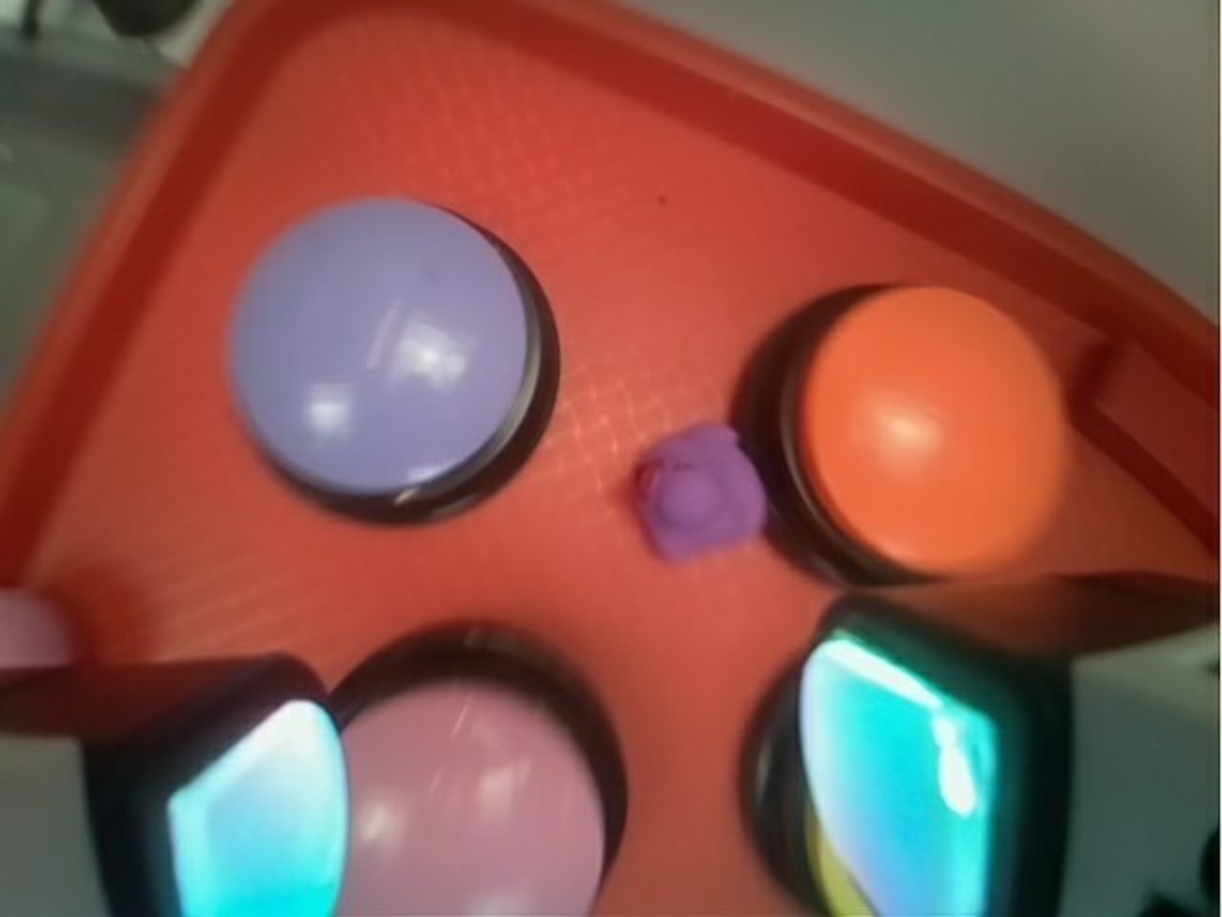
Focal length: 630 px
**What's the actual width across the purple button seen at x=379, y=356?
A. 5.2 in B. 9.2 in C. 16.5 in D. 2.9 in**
D.

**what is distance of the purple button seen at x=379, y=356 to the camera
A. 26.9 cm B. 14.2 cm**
B.

